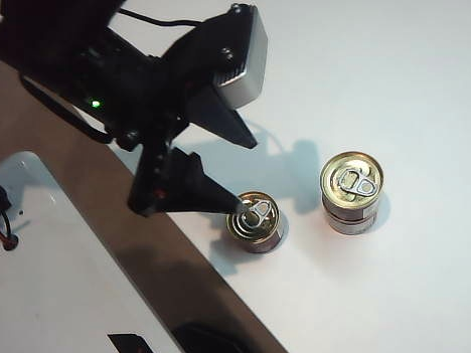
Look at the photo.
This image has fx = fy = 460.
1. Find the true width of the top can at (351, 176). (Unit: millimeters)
51
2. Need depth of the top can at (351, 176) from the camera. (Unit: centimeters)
39.8
